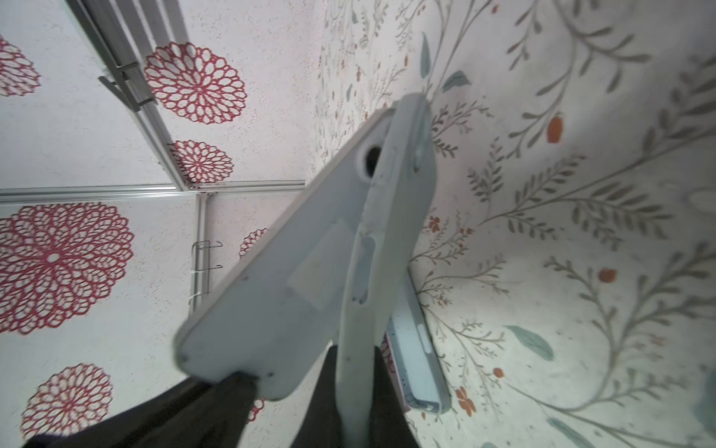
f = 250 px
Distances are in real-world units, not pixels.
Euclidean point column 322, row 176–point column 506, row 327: 13.2 centimeters.
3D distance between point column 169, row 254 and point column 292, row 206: 90.3 centimeters.
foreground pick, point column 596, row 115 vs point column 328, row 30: Point column 596, row 115.
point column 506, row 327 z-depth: 14.5 centimeters.
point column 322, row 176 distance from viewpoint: 11.4 centimeters.
